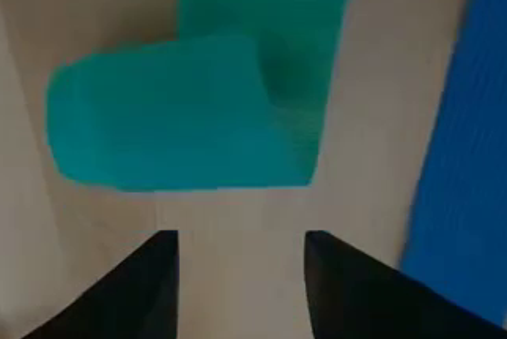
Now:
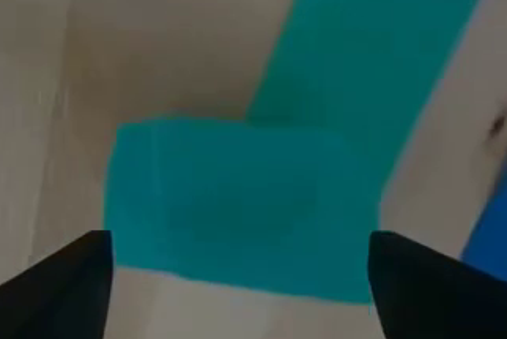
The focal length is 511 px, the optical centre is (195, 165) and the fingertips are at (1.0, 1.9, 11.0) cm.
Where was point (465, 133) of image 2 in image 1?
out of view
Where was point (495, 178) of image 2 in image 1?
[460, 13]
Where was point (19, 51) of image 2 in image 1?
out of view
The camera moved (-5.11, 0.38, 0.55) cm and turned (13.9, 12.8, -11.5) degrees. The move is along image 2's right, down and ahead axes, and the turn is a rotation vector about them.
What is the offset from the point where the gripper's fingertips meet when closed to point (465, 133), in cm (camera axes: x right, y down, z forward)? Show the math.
Match in image 1: out of view, so can't triangulate
Depth ≈ 16.0 cm
Right of the camera = (x − centre x) × depth ÷ focal length = (465 − 195) × 16.0 ÷ 511 = 8.5 cm
Down from the camera = (y − centre y) × depth ÷ focal length = (133 − 165) × 16.0 ÷ 511 = -1.0 cm
From the fingertips = (right, down, depth) − fingertips = (8.5, -1.0, 16.0) − (1.0, 1.9, 11.0) = (7.5, -2.9, 5.0) cm
Between the fingers? no
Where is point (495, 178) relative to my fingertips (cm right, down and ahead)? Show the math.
Match in image 1: (460, 13)
Lens distortion: small
With the camera's turn undone = (460, 13) rotated by (-13.9, -12.8, 11.5) degrees = (333, 186)
Parallax in x = 333 − 495 = -162 px
Pixels from centre = 333 − 195 = 138 px
Depth = (focal length × move right − pixels from centre × move ahead) ÷ parallax = (511 × (-5.11) − 138 × 0.55) ÷ (-162) = (-2611.21 − 75.9) ÷ (-162) = -2687.11 ÷ (-162) = 16.6 cm
Right of the camera = (x − centre x) × depth ÷ focal length = (495 − 195) × 16.6 ÷ 511 = 9.7 cm
Down from the camera = (y − centre y) × depth ÷ focal length = (178 − 165) × 16.6 ÷ 511 = 0.4 cm
From the fingertips = (right, down, depth) − fingertips = (9.7, 0.4, 16.6) − (1.0, 1.9, 11.0) = (8.7, -1.5, 5.6) cm
Between the fingers? no
